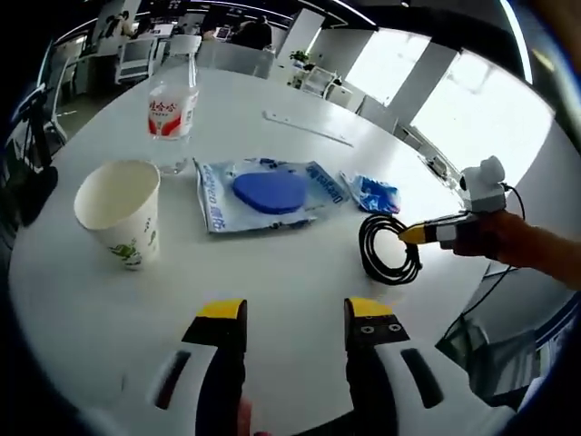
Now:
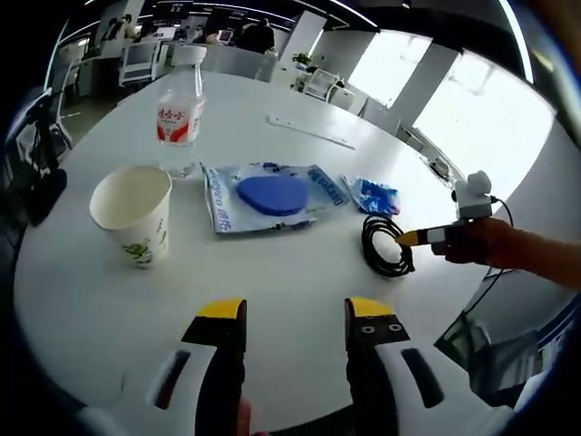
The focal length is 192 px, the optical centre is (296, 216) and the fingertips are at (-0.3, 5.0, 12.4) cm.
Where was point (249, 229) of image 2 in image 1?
[244, 228]
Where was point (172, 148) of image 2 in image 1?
[163, 142]
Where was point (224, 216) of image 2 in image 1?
[218, 214]
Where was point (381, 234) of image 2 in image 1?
[385, 232]
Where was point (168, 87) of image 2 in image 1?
[160, 79]
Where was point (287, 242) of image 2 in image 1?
[284, 241]
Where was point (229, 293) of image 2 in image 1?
[226, 295]
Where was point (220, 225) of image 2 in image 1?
[213, 224]
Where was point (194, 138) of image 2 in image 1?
[187, 132]
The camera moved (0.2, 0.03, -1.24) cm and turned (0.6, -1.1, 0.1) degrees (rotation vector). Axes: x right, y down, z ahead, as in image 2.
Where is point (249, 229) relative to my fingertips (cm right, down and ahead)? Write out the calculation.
Same point in image 1: (244, 228)
Lens distortion: small
Without the rotation = (244, 228) rotated by (-0.6, 1.1, -0.1) degrees = (248, 230)
Shift in x = 248 − 249 = -1 px, too small to triangulate
Depth by eye ≈ 21.5 cm
Right of the camera = (x − centre x) × depth ÷ focal length = (249 − 296) × 21.5 ÷ 192 = -5.3 cm
Down from the camera = (y − centre y) × depth ÷ focal length = (229 − 216) × 21.5 ÷ 192 = 1.5 cm
Offset = (right, down, depth) − fingertips = (-5.3, 1.5, 21.5) − (-0.3, 5.0, 12.4) = (-5.0, -3.5, 9.1) cm
Would the fingertips close on that exact spot? no
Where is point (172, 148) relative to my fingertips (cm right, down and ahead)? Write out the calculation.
Same point in image 1: (163, 142)
Lens distortion: too large to triangulate
Depth by eye ≈ 18.2 cm
Right of the camera ≈ -14.7 cm
Down from the camera ≈ -8.1 cm
Offset = (right, down, depth) − fingertips = (-14.7, -8.1, 18.2) − (-0.3, 5.0, 12.4) = (-14.4, -13.1, 5.8) cm
Would the fingertips close on that exact spot? no
